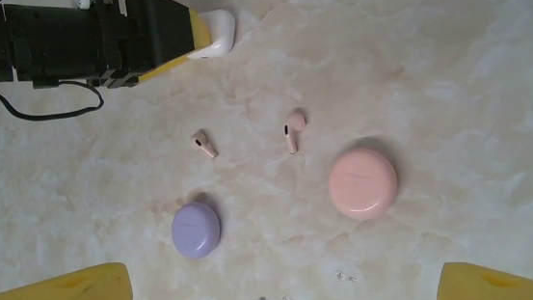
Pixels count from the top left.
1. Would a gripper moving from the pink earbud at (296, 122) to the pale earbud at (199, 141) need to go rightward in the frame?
No.
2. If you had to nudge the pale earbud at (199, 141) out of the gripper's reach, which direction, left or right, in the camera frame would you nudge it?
Left.
